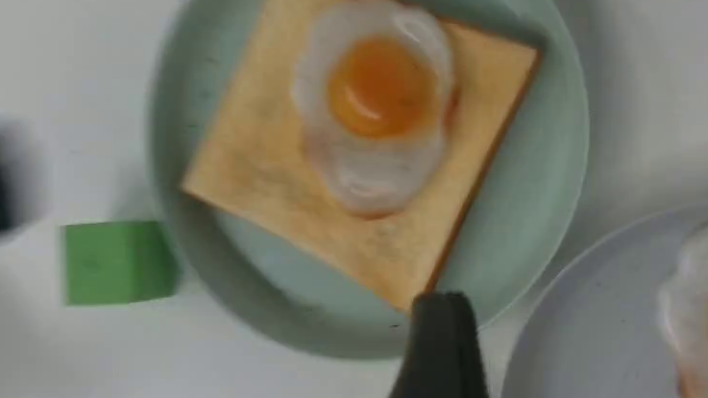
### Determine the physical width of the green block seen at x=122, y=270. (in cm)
4.7 cm

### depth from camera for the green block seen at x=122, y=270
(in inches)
15.0 in

